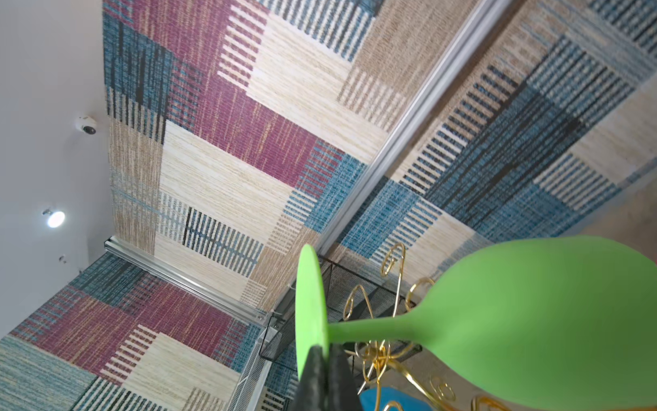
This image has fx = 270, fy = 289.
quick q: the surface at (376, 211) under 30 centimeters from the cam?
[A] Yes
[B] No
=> B
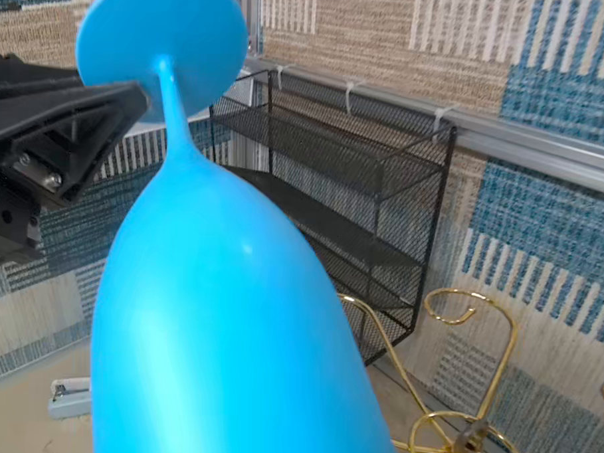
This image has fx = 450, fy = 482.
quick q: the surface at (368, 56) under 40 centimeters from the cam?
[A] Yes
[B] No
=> B
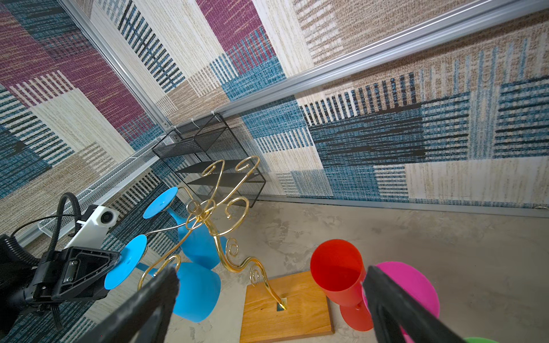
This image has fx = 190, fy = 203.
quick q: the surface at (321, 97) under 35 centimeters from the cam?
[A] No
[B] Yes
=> A
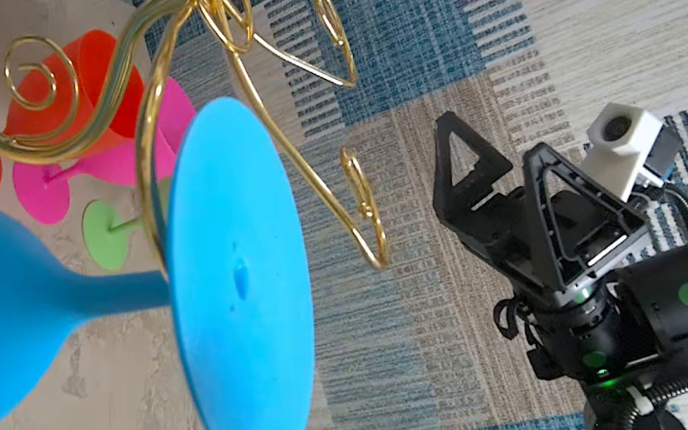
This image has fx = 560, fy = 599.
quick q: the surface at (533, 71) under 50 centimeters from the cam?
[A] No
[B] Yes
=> A
